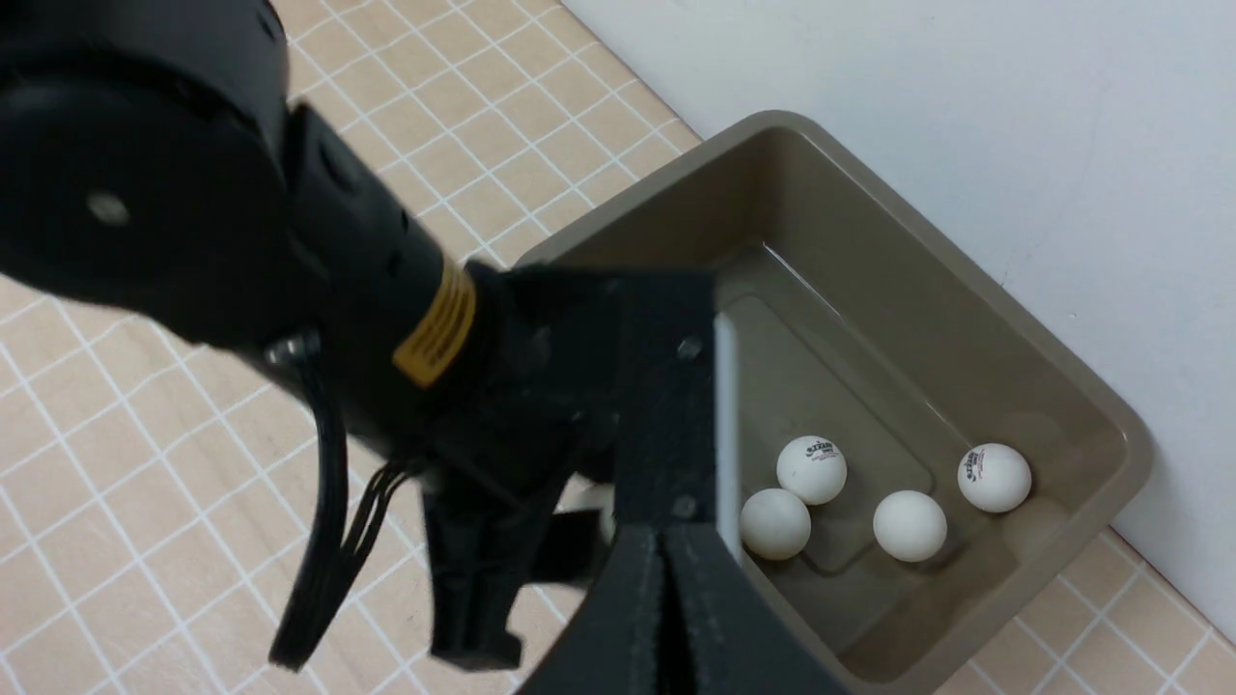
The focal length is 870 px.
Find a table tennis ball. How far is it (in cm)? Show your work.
Position in the image: (774, 519)
Endpoints: (775, 488), (775, 560)
Size in the image = 560 − 488 = 72 px
Physical size ≈ 3.9 cm
Depth = focal length × physical size ÷ size in the image = 870 × 3.9 ÷ 72 = 47.1 cm
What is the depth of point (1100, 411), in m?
0.467
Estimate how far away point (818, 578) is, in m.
0.507
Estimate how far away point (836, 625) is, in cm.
49.6
